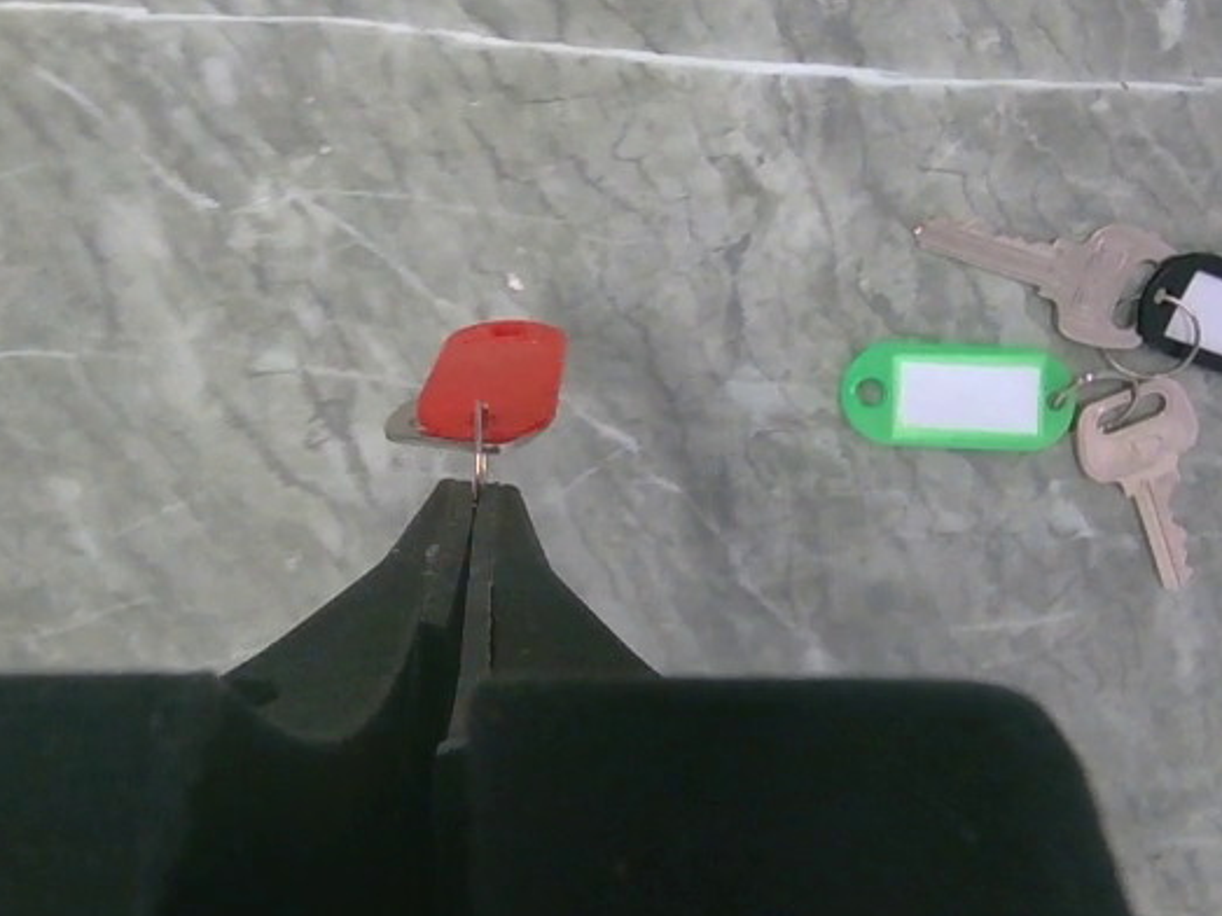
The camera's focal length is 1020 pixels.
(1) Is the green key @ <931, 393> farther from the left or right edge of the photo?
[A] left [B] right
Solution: [A]
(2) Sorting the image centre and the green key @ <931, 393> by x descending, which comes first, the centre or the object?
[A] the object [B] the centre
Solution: [A]
